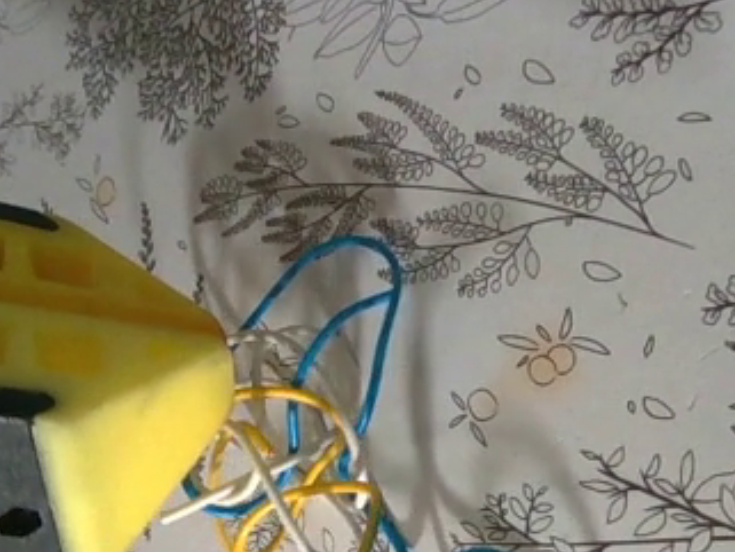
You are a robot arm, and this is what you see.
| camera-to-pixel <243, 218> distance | 19.5 cm |
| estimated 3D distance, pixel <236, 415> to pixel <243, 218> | 4.2 cm |
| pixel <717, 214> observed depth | 13.4 cm |
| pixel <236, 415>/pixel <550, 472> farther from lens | pixel <236, 415> |
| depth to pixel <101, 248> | 15.3 cm |
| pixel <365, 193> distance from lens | 17.5 cm |
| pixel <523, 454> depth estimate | 14.8 cm |
